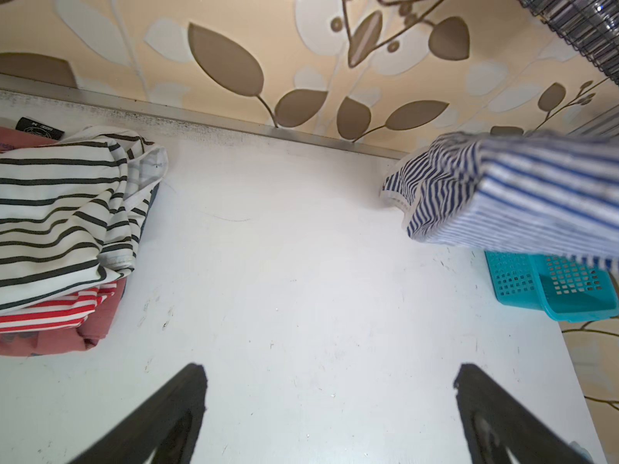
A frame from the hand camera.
The black-striped cloth at <55, 203> is positioned to the gripper's left.
The dusty-red cloth at <74, 339> is located 0.290 m from the end effector's fingertips.
The approach-axis offset between the TCP and the black-striped cloth at <55, 203> is 0.174 m.
